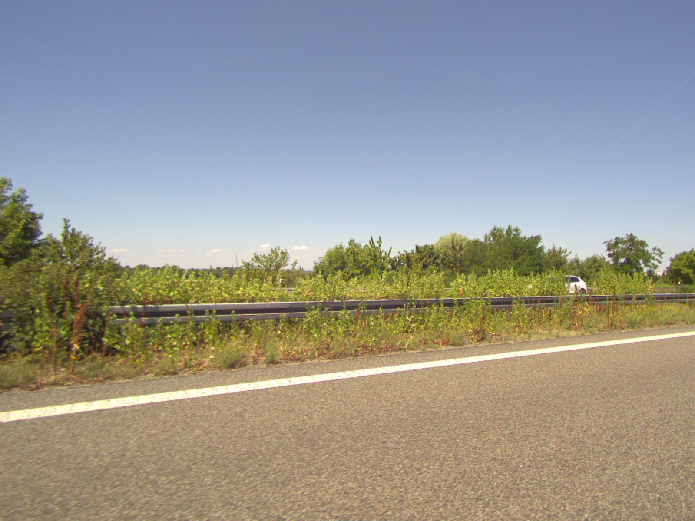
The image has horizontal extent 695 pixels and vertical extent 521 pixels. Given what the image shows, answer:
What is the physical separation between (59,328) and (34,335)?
28cm

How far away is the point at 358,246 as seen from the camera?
39.3 meters

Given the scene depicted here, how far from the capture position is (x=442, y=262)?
4371cm

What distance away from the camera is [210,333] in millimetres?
6990

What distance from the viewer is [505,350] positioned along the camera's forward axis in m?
7.59

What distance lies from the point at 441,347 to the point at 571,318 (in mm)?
5967

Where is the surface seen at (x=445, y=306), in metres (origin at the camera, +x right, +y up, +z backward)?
(2.27, -1.02, -9.83)

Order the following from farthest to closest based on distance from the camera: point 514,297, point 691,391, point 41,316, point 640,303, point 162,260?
point 640,303, point 514,297, point 162,260, point 41,316, point 691,391

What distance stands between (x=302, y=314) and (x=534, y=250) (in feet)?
147

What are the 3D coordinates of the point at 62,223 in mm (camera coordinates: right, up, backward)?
(-17799, 2233, -27122)

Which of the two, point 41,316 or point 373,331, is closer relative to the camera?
point 41,316

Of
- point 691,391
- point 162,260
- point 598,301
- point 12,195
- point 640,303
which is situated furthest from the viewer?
point 12,195

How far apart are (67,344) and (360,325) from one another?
4.33 meters

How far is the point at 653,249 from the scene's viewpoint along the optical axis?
57610mm

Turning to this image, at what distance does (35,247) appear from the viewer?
27.6 meters

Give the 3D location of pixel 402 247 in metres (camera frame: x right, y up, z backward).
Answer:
(5.21, 1.15, -40.06)

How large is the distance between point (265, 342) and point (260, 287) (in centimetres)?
152

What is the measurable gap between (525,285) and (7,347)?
1147cm

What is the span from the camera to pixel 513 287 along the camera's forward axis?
11444 millimetres

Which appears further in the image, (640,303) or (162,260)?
(640,303)

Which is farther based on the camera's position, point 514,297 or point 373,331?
point 514,297

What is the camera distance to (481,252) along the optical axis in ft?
138

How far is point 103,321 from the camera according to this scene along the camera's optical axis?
258 inches
